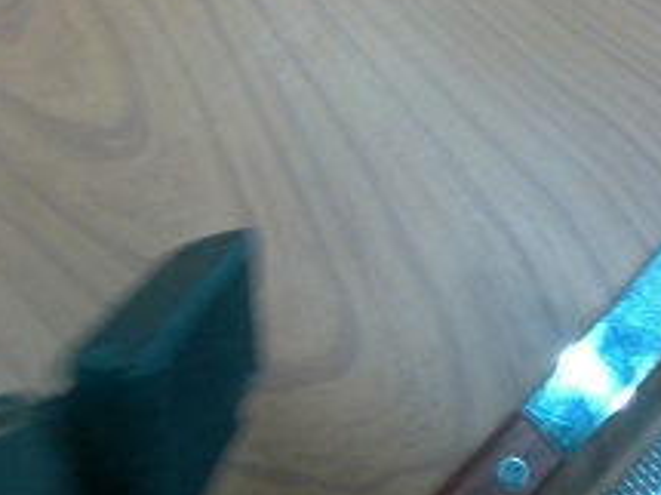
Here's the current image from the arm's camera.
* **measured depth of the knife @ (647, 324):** 13.3cm
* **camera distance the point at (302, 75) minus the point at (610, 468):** 3.5cm
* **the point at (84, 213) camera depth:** 16.4cm
